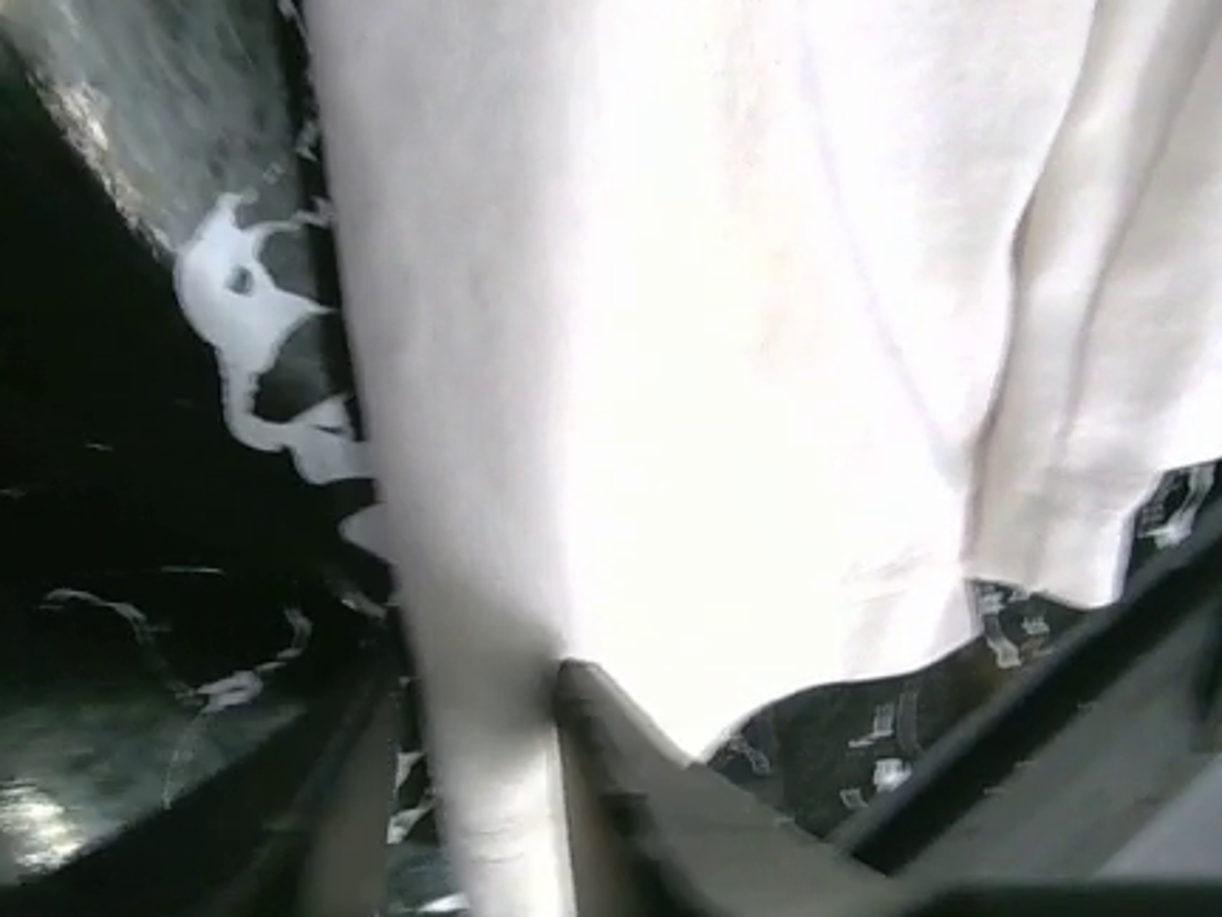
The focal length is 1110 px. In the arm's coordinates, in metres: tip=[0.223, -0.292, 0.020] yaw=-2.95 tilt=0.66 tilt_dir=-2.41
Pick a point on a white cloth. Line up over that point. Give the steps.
White cloth: pixel (827, 216)
Going straight down, the gripper lands at: (445, 666)
Error right in the picture ≈ 0.062 m
Error up in the picture ≈ 0.054 m
Picture right, in the arm's axes = (cos(yaw), sin(yaw)) = (cos(-2.95), sin(-2.95)) = (-0.982, -0.190)
Picture up, in the arm's axes = (-sin(yaw), cos(yaw)) = (0.190, -0.982)
Move = error right · picture right + error up · picture up = 0.062 · (-0.982, -0.190) + 0.054 · (0.190, -0.982) = (-0.051, -0.065) m
Goal = tip + move = (0.223, -0.292) + (-0.051, -0.065) = (0.172, -0.357) m
Length of the move = √((-0.051)² + (-0.065)²) = 0.083 m
Lined up before moving (within 0.02 m)? 0.083 ≥ 0.02, so no
